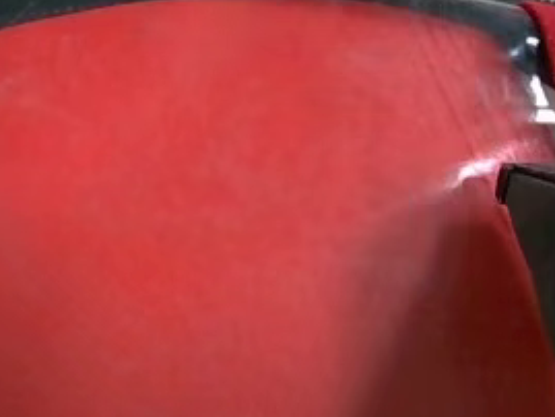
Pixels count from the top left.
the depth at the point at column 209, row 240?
about 4.2 inches
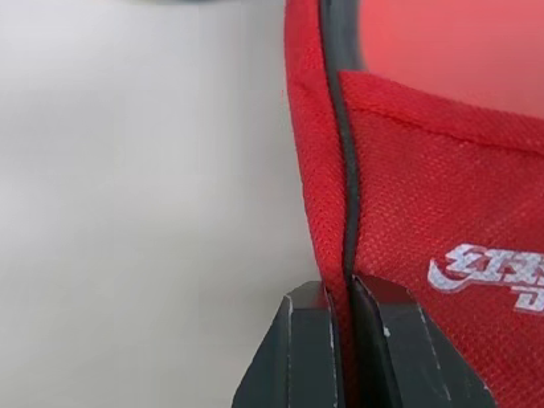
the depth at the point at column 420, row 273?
about 4.0 inches
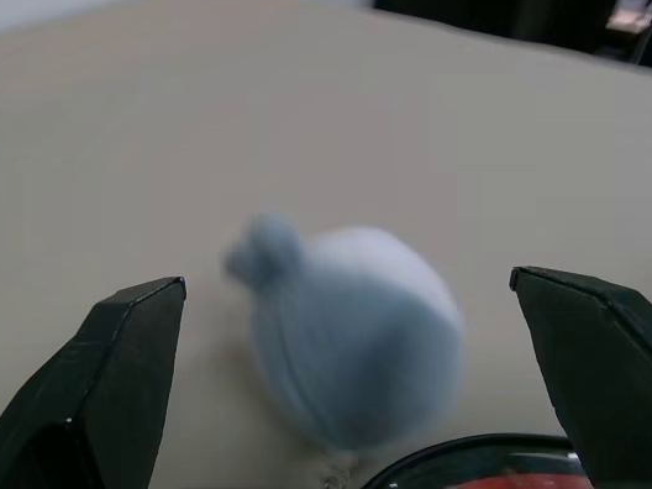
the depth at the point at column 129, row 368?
about 2.9 inches
